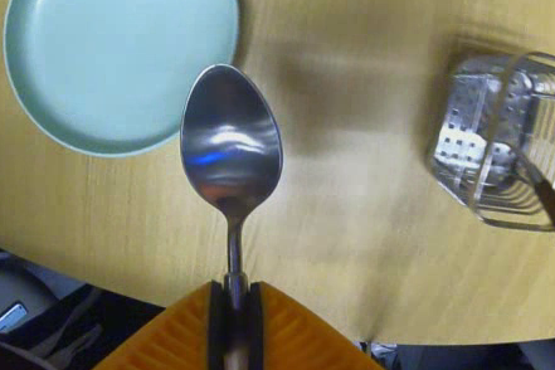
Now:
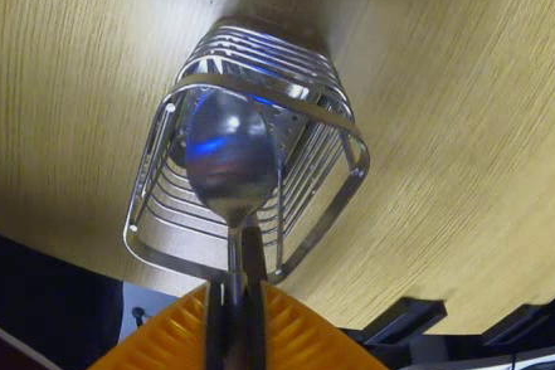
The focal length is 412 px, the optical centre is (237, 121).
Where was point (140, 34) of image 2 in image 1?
[395, 75]
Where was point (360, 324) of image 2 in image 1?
out of view
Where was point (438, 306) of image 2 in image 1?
out of view
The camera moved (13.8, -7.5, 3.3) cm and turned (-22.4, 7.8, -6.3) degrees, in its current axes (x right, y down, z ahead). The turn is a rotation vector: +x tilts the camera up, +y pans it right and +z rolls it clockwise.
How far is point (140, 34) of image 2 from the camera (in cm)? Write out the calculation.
Match in image 1: (395, 75)
Lens distortion: too large to triangulate
Estimated depth ≈ 22.0 cm
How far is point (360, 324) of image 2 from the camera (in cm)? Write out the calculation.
Match in image 1: out of view, so can't triangulate
Estimated depth ≈ 34.1 cm
